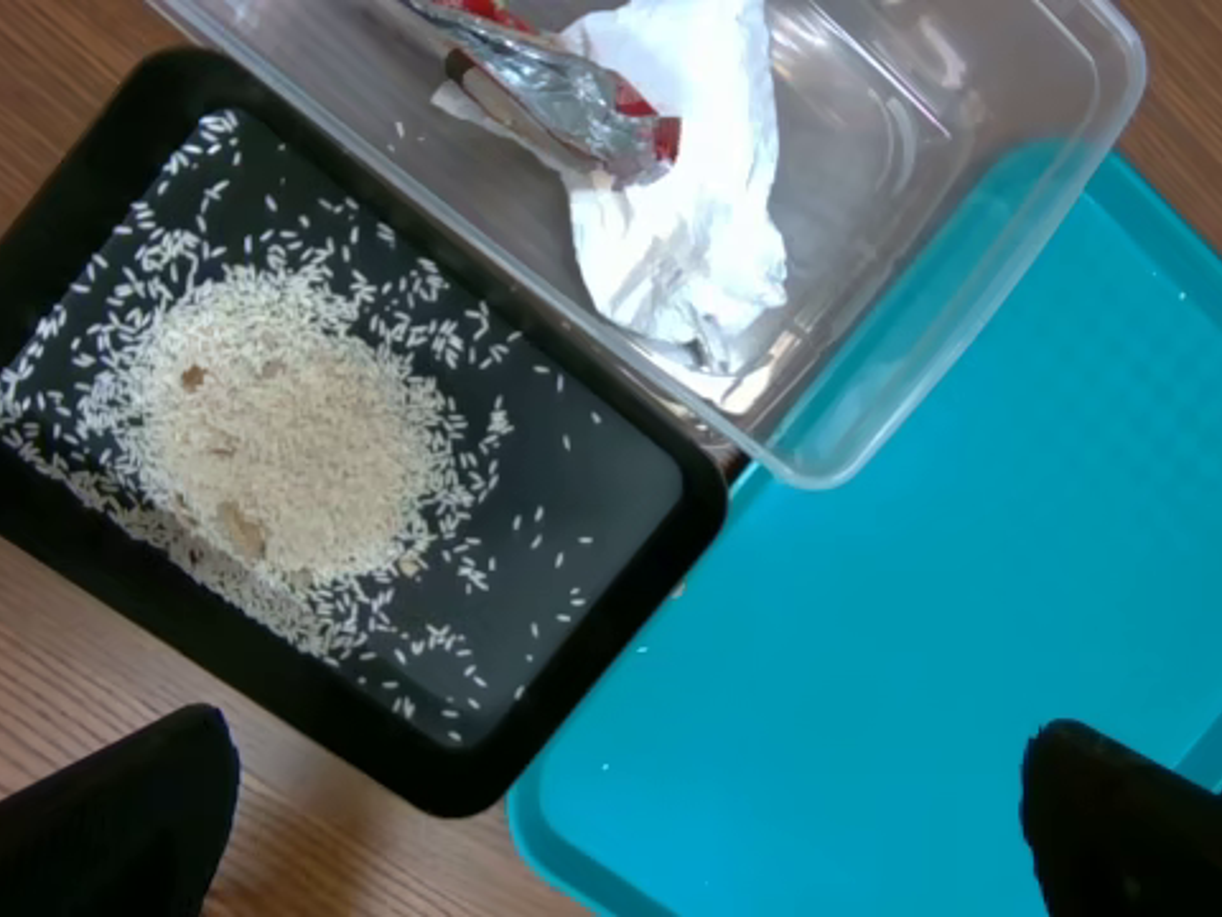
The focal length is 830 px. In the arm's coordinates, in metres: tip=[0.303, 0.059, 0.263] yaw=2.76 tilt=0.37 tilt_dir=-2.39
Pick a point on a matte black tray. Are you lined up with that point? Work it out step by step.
Matte black tray: at (454, 778)
Where the gripper would land: (533, 461)
Error right in the image ≈ -0.036 m
Error up in the image ≈ -0.143 m
Image right, in the arm's axes = (cos(yaw), sin(yaw)) = (cos(2.76), sin(2.76)) = (-0.928, 0.372)
Image up, in the arm's axes = (-sin(yaw), cos(yaw)) = (-0.372, -0.928)
Move = error right * image right + error up * image up = -0.036 * (-0.928, 0.372) + (-0.143) * (-0.372, -0.928) = (0.087, 0.119) m
Goal = tip + move = (0.303, 0.059) + (0.087, 0.119) = (0.390, 0.178) m
Length of the move = sqrt(0.087^2 + 0.119^2) = 0.147 m
Lined up (within 0.02 m)? 0.147 >= 0.02, so no
